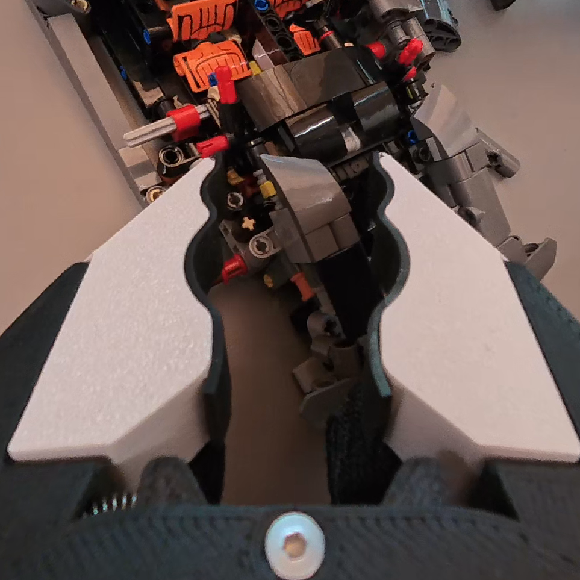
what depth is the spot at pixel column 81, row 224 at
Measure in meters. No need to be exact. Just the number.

0.15

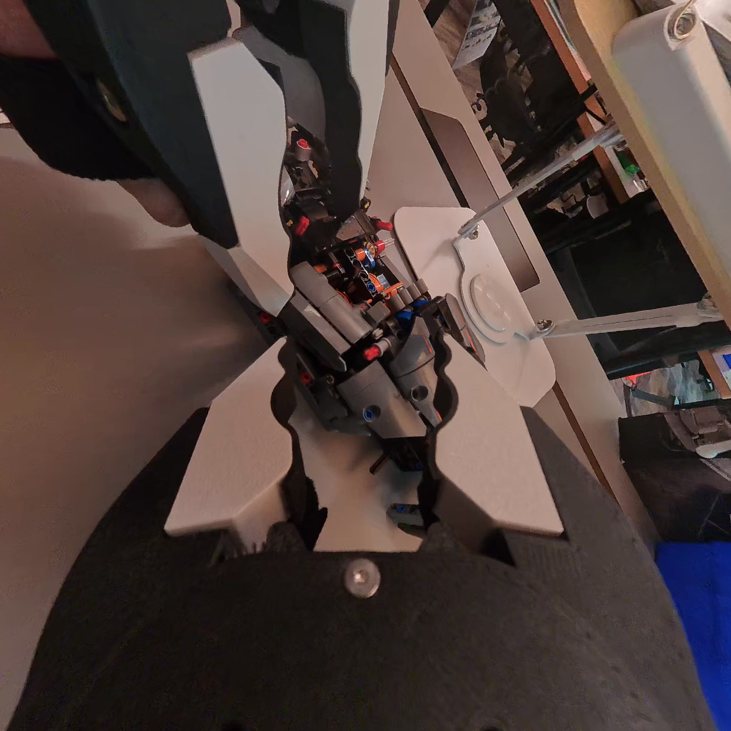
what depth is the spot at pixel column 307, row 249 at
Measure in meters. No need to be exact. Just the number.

0.16

